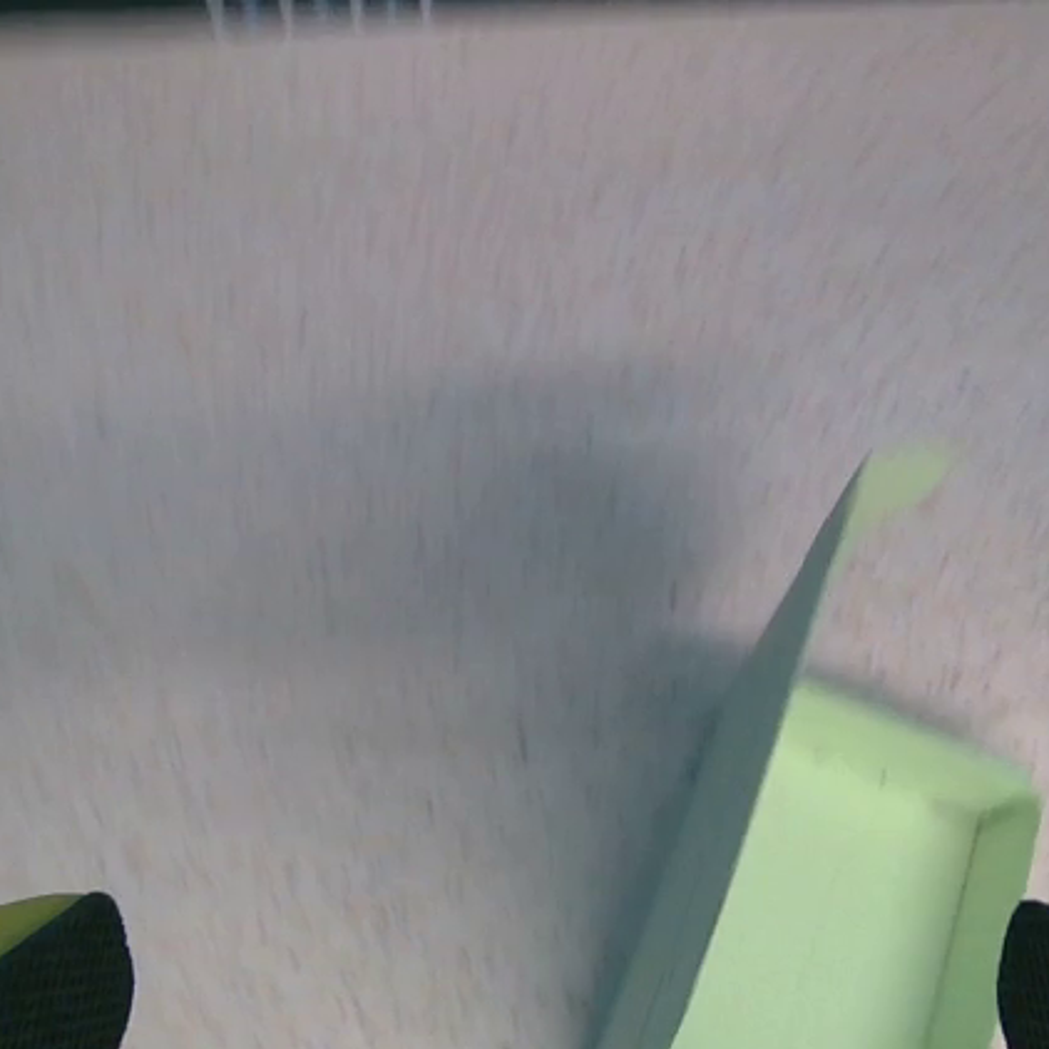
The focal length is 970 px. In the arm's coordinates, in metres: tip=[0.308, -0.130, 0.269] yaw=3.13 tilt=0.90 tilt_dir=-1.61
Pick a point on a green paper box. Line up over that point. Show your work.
Green paper box: pixel (794, 1037)
Going straight down, the gripper lands at: (533, 1010)
Offset right in the image ≈ 0.088 m
Offset up in the image ≈ -0.008 m
Image right, in the arm's axes = (cos(yaw), sin(yaw)) = (cos(3.13), sin(3.13)) = (-1.000, 0.012)
Image up, in the arm's axes = (-sin(yaw), cos(yaw)) = (-0.012, -1.000)
Move = offset right × image right + offset up × image up = 0.088 × (-1.000, 0.012) + (-0.008) × (-0.012, -1.000) = (-0.088, 0.009) m
Goal = tip + move = (0.308, -0.130) + (-0.088, 0.009) = (0.220, -0.121) m
Distance to move = √((-0.088)² + 0.009²) = 0.088 m
Lined up before moving (within 0.02 m)? 0.088 ≥ 0.02, so no
